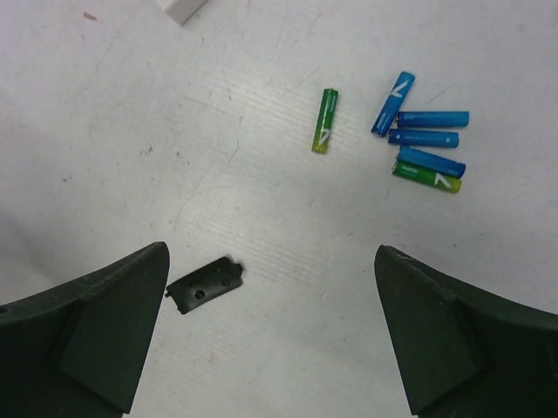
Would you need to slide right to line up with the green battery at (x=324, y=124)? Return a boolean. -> True
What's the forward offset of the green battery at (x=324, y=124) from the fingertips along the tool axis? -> About 110 millimetres.
